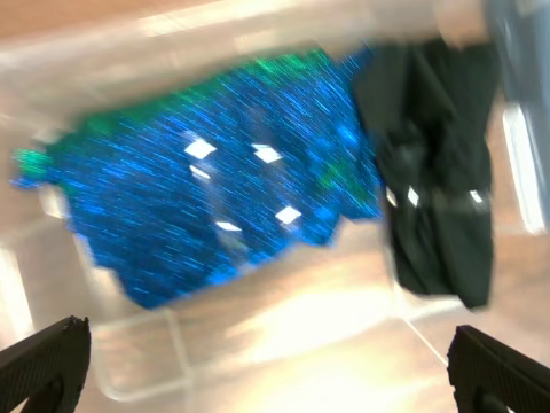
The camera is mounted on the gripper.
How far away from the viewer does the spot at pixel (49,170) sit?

26.8 cm

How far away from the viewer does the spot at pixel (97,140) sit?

26.0 cm

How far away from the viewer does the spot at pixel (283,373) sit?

34.8 cm

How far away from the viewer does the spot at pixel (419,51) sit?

26.8 cm

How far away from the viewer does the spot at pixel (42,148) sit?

26.9 cm

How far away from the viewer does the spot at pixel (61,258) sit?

32.0 cm

